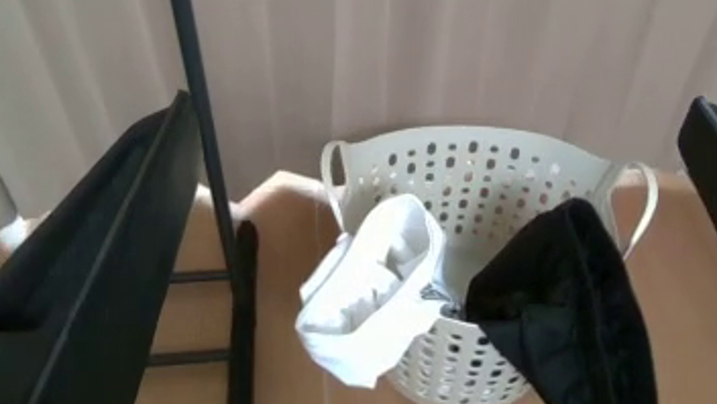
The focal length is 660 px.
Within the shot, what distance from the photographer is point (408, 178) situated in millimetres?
1110

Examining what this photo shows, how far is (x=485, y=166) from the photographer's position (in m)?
1.121

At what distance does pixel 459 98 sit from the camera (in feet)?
4.089

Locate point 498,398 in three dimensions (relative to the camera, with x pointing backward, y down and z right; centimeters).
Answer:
(-101.0, 29.5, 21.2)

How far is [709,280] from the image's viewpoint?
1.270 metres

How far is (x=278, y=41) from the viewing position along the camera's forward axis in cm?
115.2

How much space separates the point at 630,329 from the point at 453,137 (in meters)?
0.446

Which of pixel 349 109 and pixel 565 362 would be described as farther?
pixel 349 109

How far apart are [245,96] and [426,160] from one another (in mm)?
359

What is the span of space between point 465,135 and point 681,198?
636 millimetres

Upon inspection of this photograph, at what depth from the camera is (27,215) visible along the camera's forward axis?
1307 millimetres

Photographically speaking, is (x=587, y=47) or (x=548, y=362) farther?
(x=587, y=47)

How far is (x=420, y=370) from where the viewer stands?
0.971m

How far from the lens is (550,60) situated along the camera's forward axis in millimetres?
1187

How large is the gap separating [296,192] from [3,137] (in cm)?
55.1

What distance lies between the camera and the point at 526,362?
2.603ft

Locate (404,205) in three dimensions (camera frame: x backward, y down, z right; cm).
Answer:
(-85.3, 0.3, 6.1)

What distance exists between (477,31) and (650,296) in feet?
1.969

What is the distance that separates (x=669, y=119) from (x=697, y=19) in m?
0.250

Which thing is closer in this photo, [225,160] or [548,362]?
[548,362]

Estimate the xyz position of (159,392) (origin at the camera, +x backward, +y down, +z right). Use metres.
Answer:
(-1.107, 0.305, -0.317)
